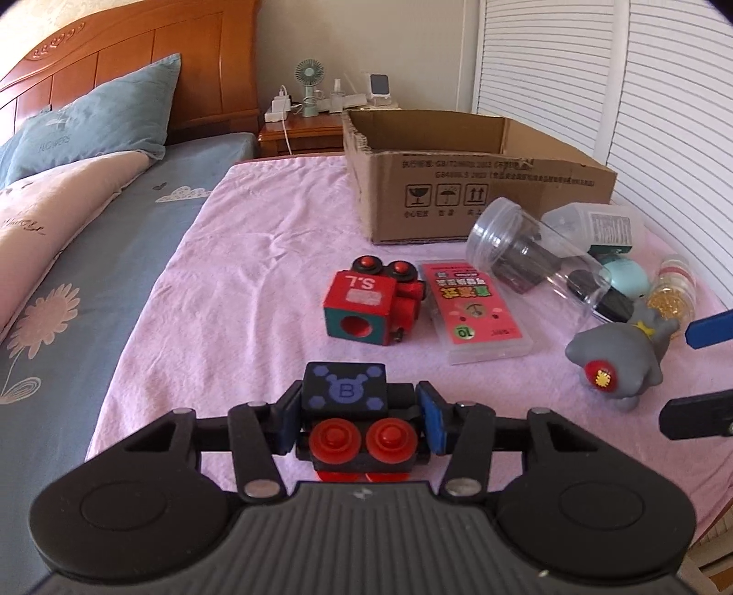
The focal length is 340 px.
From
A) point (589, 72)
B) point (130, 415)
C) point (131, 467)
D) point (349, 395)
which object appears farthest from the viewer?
point (589, 72)

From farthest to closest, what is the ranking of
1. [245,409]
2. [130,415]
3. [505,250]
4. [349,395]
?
1. [505,250]
2. [130,415]
3. [349,395]
4. [245,409]

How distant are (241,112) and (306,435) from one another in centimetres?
113.3

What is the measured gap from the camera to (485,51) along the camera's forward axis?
976 millimetres

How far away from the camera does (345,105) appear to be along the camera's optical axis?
3.455 ft

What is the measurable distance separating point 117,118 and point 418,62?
1.09 meters

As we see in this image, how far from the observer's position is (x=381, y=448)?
0.11 m

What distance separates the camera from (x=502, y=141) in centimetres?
45.4

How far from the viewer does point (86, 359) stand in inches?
10.85

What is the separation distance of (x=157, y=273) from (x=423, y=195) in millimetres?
352

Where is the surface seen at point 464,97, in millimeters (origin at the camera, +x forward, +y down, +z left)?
(1176, -870, -422)

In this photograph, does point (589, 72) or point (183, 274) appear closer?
point (183, 274)

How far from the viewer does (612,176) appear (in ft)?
0.81

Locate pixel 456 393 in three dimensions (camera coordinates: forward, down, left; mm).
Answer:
(168, 45, -48)

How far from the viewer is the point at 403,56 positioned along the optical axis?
1.06 meters

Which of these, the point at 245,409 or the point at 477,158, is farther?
the point at 477,158

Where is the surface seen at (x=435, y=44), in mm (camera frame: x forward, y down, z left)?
(1028, -1038, -290)

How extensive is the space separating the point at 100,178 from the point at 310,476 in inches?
30.07

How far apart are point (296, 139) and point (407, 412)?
3.033ft

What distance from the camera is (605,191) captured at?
0.842 feet

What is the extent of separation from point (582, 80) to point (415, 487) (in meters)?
0.96

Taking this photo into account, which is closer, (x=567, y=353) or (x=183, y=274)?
(x=567, y=353)

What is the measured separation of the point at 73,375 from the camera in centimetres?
25.8
